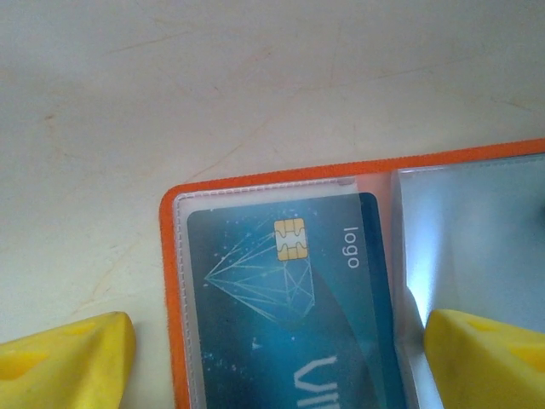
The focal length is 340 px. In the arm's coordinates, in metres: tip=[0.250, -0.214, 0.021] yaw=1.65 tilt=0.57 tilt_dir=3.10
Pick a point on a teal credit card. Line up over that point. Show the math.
Teal credit card: at (294, 307)
Going straight down, the gripper lands at: (277, 326)
Gap right in the image ≈ 0.004 m
Gap up in the image ≈ 0.006 m
Image right, in the arm's axes = (cos(yaw), sin(yaw)) = (cos(1.65), sin(1.65)) = (-0.079, 0.997)
Image up, in the arm's axes = (-sin(yaw), cos(yaw)) = (-0.997, -0.079)
Move = gap right × image right + gap up × image up = 0.004 × (-0.079, 0.997) + 0.006 × (-0.997, -0.079) = (-0.006, 0.004) m
Goal = tip + move = (0.250, -0.214) + (-0.006, 0.004) = (0.244, -0.210) m
Length of the move = √((-0.006)² + 0.004²) = 0.007 m
Already lined up (within 0.02 m)? 0.007 < 0.02, so yes
